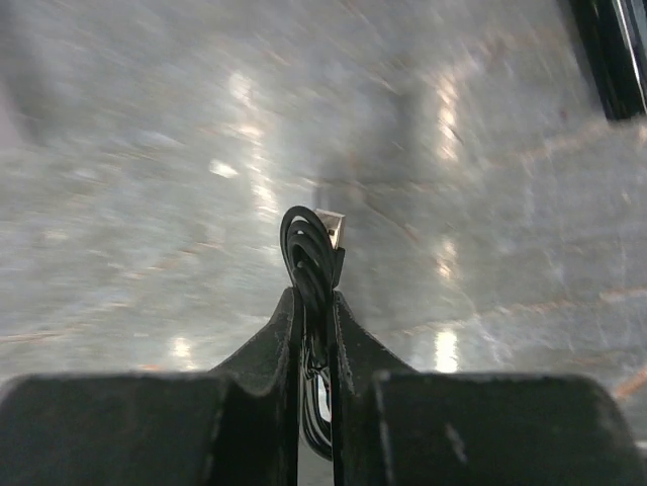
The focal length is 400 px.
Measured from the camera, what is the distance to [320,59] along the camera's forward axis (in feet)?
0.467

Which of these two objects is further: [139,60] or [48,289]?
[48,289]

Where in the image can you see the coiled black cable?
(311, 253)

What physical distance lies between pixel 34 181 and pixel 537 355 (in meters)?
0.248

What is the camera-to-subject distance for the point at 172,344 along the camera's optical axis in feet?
0.703

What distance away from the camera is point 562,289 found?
0.544ft

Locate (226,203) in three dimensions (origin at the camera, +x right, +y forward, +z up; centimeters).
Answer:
(-4.1, 17.3, 1.8)

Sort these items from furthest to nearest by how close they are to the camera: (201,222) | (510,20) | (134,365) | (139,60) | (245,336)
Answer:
(134,365)
(245,336)
(201,222)
(139,60)
(510,20)

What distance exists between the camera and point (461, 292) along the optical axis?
0.570ft

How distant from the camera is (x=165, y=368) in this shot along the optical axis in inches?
8.77

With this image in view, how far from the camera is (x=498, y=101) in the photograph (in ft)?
0.457

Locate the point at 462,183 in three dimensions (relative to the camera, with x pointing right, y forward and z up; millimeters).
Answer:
(55, 154, 23)

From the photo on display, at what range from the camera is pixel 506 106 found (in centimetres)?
14.0

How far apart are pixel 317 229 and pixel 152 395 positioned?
0.392 feet

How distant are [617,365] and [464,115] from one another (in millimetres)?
135

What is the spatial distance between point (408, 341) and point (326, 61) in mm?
129

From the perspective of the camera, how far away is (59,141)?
17.2 cm

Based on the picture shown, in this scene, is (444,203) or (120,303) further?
(120,303)
